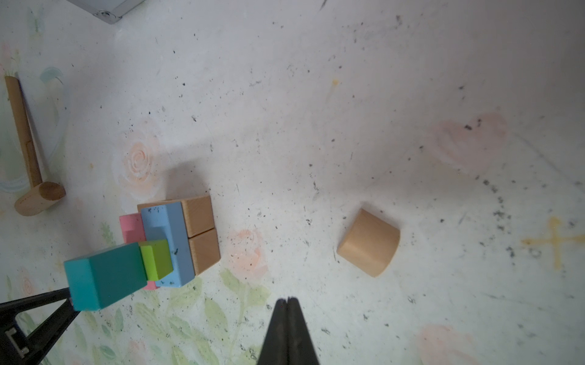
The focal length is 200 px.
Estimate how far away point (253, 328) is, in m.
0.192
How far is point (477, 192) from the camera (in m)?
0.120
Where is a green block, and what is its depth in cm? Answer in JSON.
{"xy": [155, 251], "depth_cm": 14.4}
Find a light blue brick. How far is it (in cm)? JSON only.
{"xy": [163, 219], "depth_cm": 15.3}
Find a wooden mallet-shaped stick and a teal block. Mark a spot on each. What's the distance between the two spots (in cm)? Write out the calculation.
Wooden mallet-shaped stick: pixel (45, 193), depth ≈ 26.3 cm
Teal block: pixel (106, 274), depth ≈ 12.6 cm
Offset in the image plane ≈ 20.4 cm
Depth offset = 26.3 - 12.6 = 13.7 cm
Distance = √(offset in the image plane² + depth offset²) = √(20.4² + 13.7²) = 24.6 cm
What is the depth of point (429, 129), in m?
0.125
